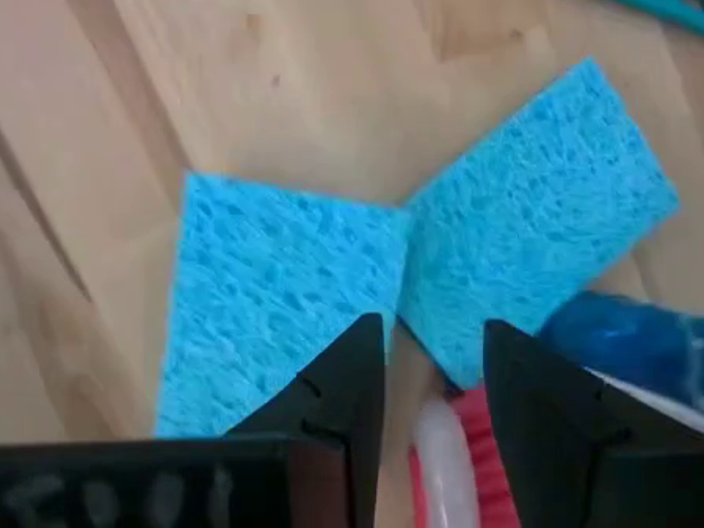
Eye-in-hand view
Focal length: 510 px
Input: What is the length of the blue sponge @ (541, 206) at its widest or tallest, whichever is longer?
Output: 10.2 cm.
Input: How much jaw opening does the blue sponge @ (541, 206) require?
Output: 5.9 cm.
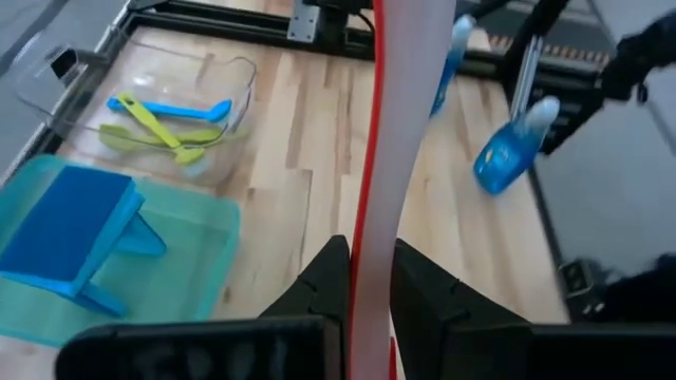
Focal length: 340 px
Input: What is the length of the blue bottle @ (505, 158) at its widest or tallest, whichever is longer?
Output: 16.1 cm.
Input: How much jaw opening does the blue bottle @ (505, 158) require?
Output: 6.2 cm.
